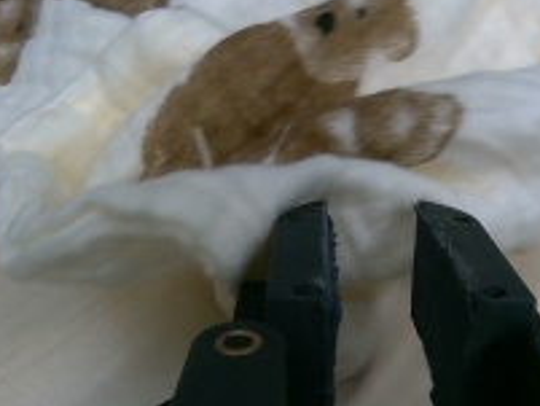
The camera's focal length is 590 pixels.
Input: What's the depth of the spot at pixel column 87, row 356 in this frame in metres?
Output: 0.125m
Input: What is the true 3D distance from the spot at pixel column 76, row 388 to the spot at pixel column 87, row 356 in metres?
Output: 0.007m
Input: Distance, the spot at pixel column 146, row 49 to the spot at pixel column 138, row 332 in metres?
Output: 0.058m
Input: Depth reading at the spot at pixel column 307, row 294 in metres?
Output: 0.074m
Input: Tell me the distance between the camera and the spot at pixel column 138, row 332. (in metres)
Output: 0.126m
